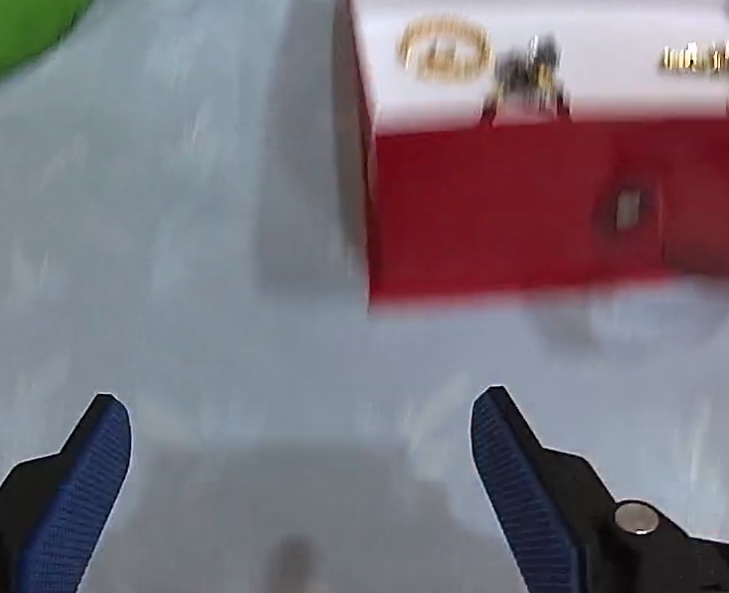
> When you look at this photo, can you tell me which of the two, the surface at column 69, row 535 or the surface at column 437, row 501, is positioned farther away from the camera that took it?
The surface at column 437, row 501
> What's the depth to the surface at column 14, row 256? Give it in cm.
27.9 centimeters
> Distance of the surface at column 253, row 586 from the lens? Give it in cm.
18.5 centimeters
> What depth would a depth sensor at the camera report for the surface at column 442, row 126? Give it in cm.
18.2 centimeters
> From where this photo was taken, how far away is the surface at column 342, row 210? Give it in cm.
28.6 centimeters
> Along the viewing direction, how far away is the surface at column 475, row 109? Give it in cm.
32.8 centimeters
